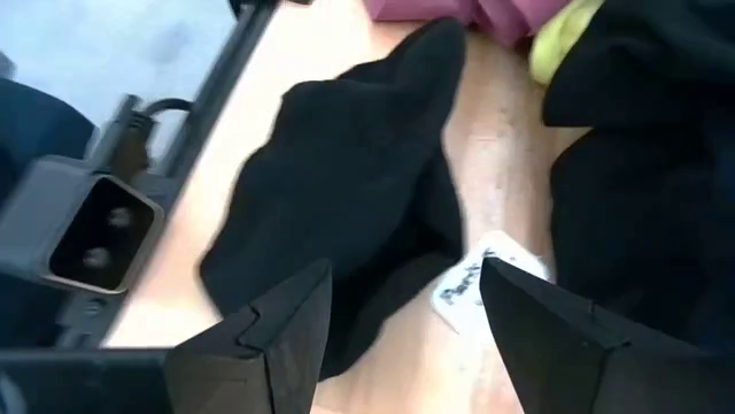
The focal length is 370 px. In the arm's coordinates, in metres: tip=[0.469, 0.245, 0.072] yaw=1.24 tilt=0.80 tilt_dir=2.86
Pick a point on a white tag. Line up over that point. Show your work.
White tag: at (455, 297)
Where the gripper would land: (401, 296)
Gap right in the picture: about 0.026 m
Gap up in the picture: about 0.008 m
Picture right, in the arm's axes = (cos(yaw), sin(yaw)) = (cos(1.24), sin(1.24)) = (0.325, 0.946)
Picture up, in the arm's axes = (-sin(yaw), cos(yaw)) = (-0.946, 0.325)
Move = gap right * picture right + gap up * picture up = 0.026 * (0.325, 0.946) + 0.008 * (-0.946, 0.325) = (0.001, 0.027) m
Target = tip + move = (0.469, 0.245) + (0.001, 0.027) = (0.470, 0.272) m
Length of the move = sqrt(0.001^2 + 0.027^2) = 0.027 m
Lined up before moving (within 0.02 m)? 0.027 >= 0.02, so no
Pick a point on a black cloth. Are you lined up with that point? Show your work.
Black cloth: at (346, 197)
Where the gripper would land: (401, 296)
Gap right in the picture: about -0.021 m
Gap up in the picture: about 0.035 m
Picture right, in the arm's axes = (cos(yaw), sin(yaw)) = (cos(1.24), sin(1.24)) = (0.325, 0.946)
Picture up, in the arm's axes = (-sin(yaw), cos(yaw)) = (-0.946, 0.325)
Move = gap right * picture right + gap up * picture up = -0.021 * (0.325, 0.946) + 0.035 * (-0.946, 0.325) = (-0.040, -0.008) m
Target = tip + move = (0.469, 0.245) + (-0.040, -0.008) = (0.429, 0.237) m
Length of the move = sqrt((-0.040)^2 + (-0.008)^2) = 0.041 m
Lined up (within 0.02 m)? 0.041 >= 0.02, so no
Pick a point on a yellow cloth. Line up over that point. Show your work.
Yellow cloth: at (559, 33)
Where the gripper would land: (401, 296)
Gap right in the picture: about 0.081 m
Gap up in the picture: about 0.126 m
Picture right, in the arm's axes = (cos(yaw), sin(yaw)) = (cos(1.24), sin(1.24)) = (0.325, 0.946)
Picture up, in the arm's axes = (-sin(yaw), cos(yaw)) = (-0.946, 0.325)
Move = gap right * picture right + gap up * picture up = 0.081 * (0.325, 0.946) + 0.126 * (-0.946, 0.325) = (-0.093, 0.118) m
Target = tip + move = (0.469, 0.245) + (-0.093, 0.118) = (0.376, 0.363) m
Length of the move = sqrt((-0.093)^2 + 0.118^2) = 0.150 m
Lined up before moving (within 0.02 m)? 0.150 >= 0.02, so no
